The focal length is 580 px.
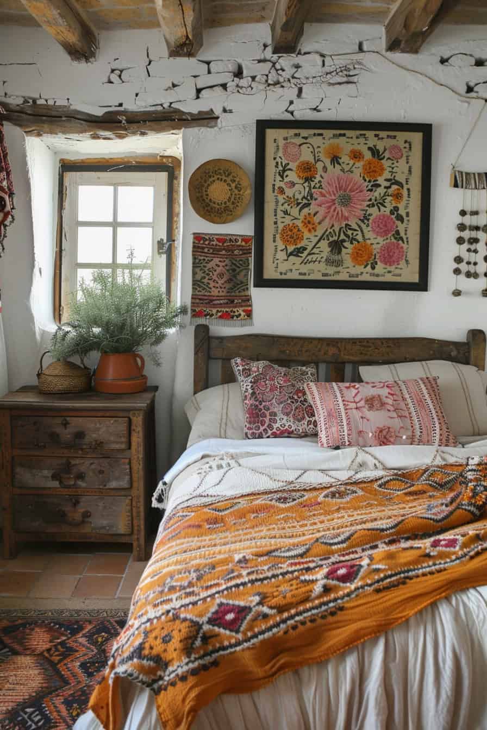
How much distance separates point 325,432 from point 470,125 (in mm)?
1811

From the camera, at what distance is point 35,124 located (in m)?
2.95

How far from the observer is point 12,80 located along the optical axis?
2945mm

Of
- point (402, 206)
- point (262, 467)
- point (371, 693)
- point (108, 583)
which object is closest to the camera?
point (371, 693)

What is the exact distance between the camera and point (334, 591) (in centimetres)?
120

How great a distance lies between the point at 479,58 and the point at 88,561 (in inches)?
123

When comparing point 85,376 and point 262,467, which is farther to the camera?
point 85,376

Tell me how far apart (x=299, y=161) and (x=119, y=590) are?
7.18ft

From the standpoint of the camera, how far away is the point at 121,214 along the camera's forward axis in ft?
11.0

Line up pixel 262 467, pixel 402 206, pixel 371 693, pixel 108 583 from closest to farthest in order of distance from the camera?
pixel 371 693 → pixel 262 467 → pixel 108 583 → pixel 402 206

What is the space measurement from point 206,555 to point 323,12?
2.63 metres

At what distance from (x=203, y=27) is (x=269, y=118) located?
545 mm

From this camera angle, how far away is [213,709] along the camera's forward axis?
1052mm

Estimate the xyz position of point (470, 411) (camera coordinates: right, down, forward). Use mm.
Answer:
(1047, 217, 2670)

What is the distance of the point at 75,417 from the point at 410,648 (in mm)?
1856

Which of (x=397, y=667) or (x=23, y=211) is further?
(x=23, y=211)

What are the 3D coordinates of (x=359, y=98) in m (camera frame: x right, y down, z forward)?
(0.59, -1.36, 2.94)

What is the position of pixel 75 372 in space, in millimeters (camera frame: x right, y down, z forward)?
(-804, 38, 2775)

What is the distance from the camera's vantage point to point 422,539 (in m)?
1.43

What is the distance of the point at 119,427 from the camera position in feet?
8.54

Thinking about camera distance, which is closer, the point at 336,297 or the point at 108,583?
the point at 108,583

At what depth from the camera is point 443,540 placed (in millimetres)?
1365

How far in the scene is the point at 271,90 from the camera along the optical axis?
293 cm
